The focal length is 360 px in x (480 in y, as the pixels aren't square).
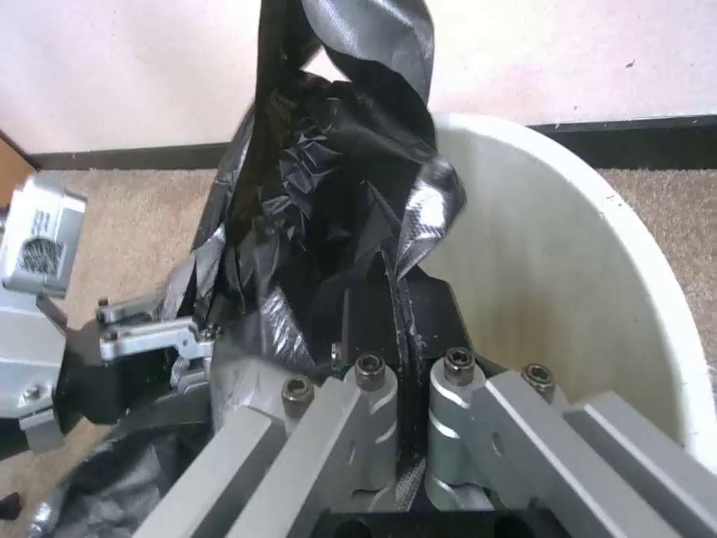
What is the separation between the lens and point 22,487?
0.638 meters

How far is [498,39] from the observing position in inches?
17.19

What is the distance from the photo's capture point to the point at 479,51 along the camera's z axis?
0.454 metres

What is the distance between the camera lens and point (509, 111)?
0.493 meters

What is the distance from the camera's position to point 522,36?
425 millimetres

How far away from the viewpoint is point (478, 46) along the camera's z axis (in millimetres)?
451
